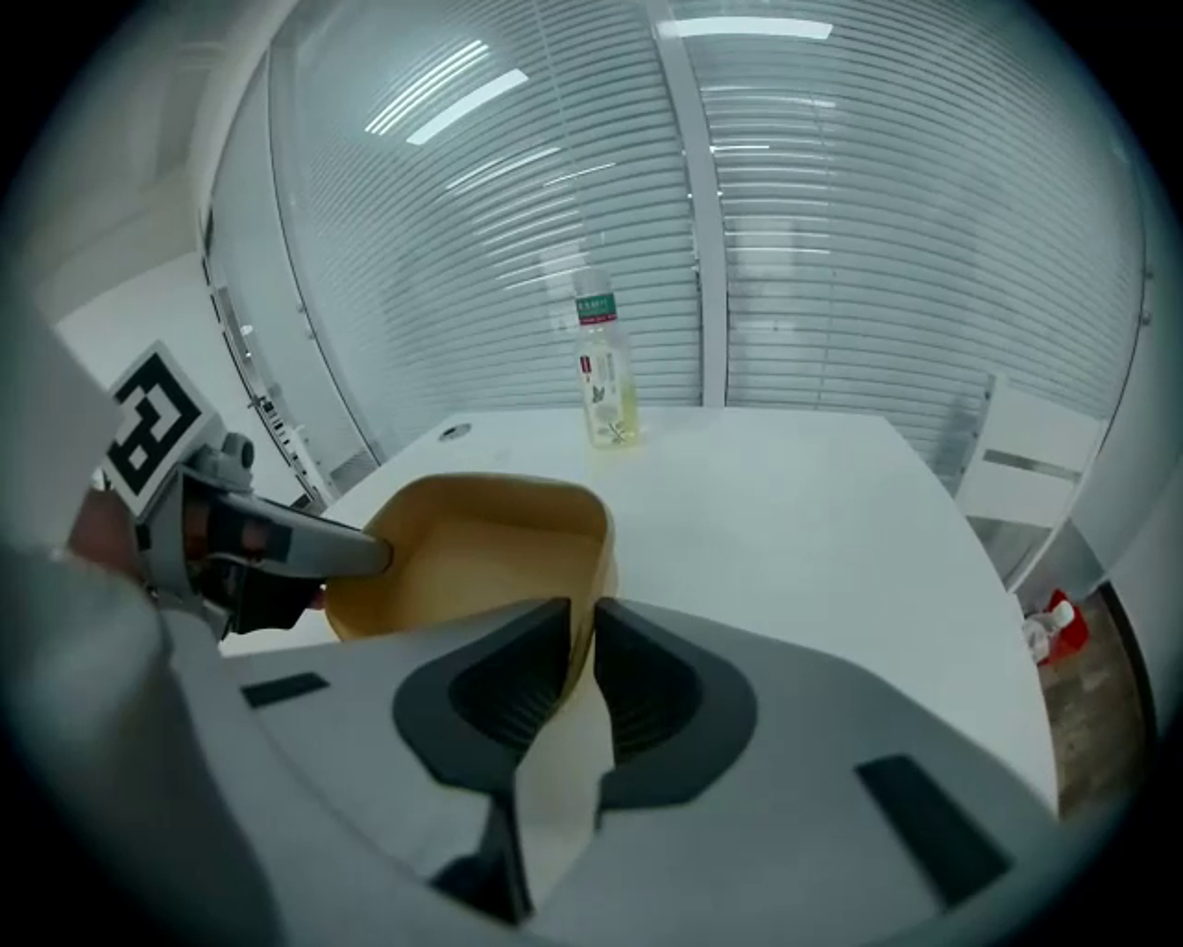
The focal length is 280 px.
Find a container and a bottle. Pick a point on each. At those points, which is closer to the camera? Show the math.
Container: at (483, 546), depth ≈ 17.8 cm
Bottle: at (603, 378), depth ≈ 28.1 cm
Comparison: 17.8 < 28.1
Closer to the camera: container
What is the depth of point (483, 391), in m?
0.54
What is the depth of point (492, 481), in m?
0.17
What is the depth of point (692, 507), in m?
0.23
